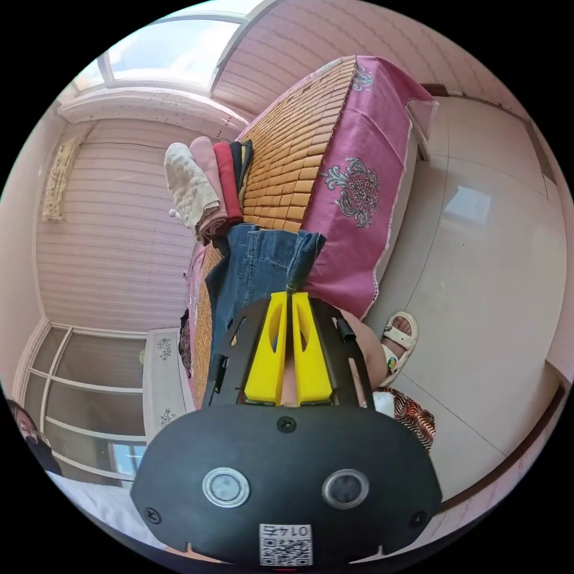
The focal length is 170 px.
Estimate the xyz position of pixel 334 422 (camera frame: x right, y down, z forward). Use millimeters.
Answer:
(15, 42, 44)

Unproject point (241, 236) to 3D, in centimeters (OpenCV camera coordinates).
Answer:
(-11.5, -13.5, 38.0)

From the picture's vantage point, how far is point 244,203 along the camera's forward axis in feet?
1.46

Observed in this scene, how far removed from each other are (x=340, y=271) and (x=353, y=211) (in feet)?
0.37

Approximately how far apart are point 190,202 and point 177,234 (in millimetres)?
1666

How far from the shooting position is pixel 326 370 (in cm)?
6.7

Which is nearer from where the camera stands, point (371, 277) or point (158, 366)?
point (371, 277)

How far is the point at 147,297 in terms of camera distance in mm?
1706

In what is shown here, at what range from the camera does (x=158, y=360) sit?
1512 millimetres

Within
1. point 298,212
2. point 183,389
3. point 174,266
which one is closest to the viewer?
point 298,212

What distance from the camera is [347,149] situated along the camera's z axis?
20.7cm

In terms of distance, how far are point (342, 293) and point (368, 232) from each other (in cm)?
13.5

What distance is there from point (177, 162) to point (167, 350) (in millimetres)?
2102

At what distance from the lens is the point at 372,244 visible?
33.1cm

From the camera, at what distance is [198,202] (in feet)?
1.21

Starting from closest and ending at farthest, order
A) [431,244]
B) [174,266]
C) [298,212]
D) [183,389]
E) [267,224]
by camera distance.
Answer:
1. [298,212]
2. [267,224]
3. [431,244]
4. [183,389]
5. [174,266]

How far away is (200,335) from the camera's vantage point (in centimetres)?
89.3

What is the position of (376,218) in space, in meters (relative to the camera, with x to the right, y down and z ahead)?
(0.186, -0.158, 0.309)

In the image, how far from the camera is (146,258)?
153.4 centimetres

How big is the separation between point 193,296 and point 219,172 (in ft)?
3.71

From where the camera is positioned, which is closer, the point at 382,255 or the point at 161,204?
the point at 382,255

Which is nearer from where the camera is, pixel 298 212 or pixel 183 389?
pixel 298 212

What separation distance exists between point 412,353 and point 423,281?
0.26 m
